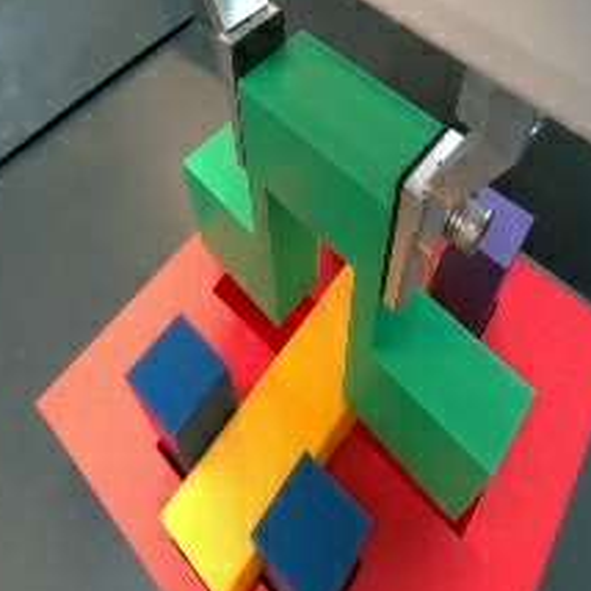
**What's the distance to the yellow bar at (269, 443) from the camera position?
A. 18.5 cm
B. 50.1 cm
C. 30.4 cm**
A. 18.5 cm

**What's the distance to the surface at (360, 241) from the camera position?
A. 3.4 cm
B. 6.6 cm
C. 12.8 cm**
C. 12.8 cm

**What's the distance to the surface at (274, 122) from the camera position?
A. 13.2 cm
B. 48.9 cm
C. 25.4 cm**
A. 13.2 cm

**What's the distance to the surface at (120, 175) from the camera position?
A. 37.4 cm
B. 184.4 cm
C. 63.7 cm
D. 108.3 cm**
A. 37.4 cm

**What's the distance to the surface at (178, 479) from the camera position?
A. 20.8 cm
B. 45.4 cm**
A. 20.8 cm

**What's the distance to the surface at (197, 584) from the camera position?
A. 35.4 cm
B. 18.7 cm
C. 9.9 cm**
B. 18.7 cm

